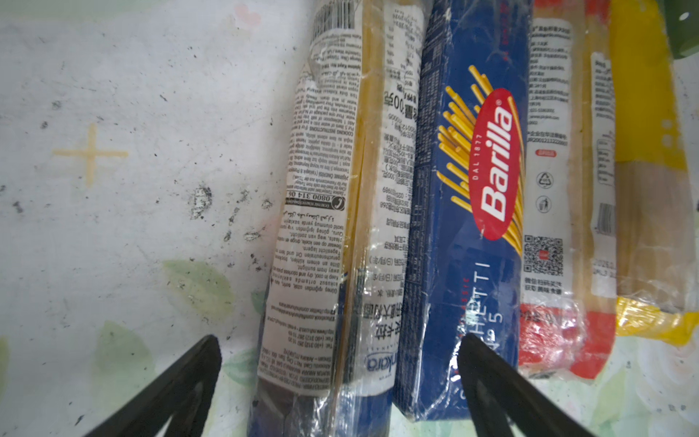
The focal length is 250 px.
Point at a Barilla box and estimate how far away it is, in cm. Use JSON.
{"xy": [464, 252], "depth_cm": 13.4}
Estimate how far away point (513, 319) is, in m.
0.14
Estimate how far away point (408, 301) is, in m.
0.14
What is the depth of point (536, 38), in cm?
17.9
